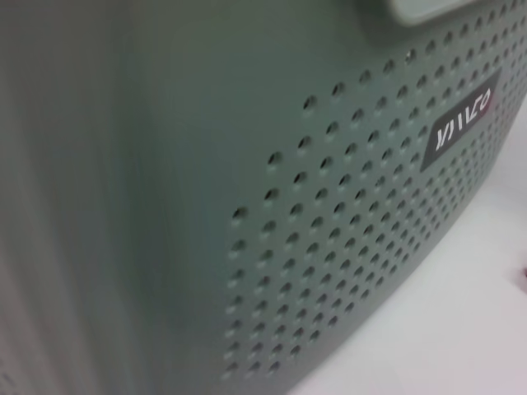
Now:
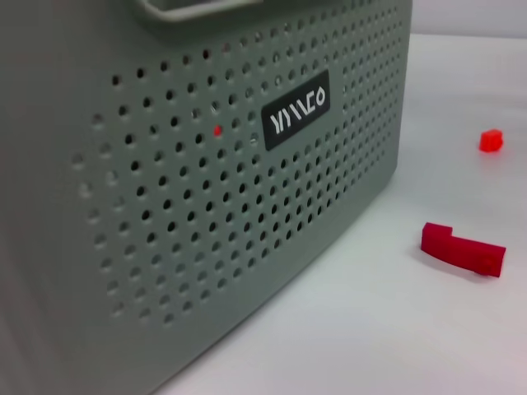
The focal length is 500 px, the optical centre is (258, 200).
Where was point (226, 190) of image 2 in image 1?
[370, 222]
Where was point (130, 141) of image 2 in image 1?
[297, 178]
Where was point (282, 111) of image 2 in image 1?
[450, 122]
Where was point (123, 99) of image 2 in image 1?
[308, 126]
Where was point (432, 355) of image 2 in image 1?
out of view
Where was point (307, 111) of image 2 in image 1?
[469, 119]
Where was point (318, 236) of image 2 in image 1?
[423, 252]
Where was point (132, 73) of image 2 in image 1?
[329, 91]
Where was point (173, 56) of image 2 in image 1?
[378, 63]
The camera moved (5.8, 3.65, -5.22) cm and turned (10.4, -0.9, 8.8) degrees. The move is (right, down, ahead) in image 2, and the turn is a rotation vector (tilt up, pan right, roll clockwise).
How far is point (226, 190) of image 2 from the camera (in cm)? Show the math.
Match in image 1: (370, 222)
Lens distortion: small
Corrected for the turn = (370, 222) rotated by (-10.4, 0.9, -8.8) degrees = (390, 296)
Shift in x = 390 - 226 = 164 px
Pixels from centre = 390 - 258 = 132 px
Depth = (focal length × move right - pixels from centre × move ahead) / shift = (500 × 5.8 - 132 × (-5.22)) / 164 = (2900 - (-689.04)) / 164 = 3589.04 / 164 = 21.9 cm
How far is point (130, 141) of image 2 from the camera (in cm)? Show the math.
Match in image 1: (297, 178)
Lens distortion: small
Corrected for the turn = (297, 178) rotated by (-10.4, 0.9, -8.8) degrees = (308, 262)
Shift in x = 308 - 130 = 178 px
Pixels from centre = 308 - 258 = 50 px
Depth = (focal length × move right - pixels from centre × move ahead) / shift = (500 × 5.8 - 50 × (-5.22)) / 178 = (2900 - (-261)) / 178 = 3161 / 178 = 17.8 cm
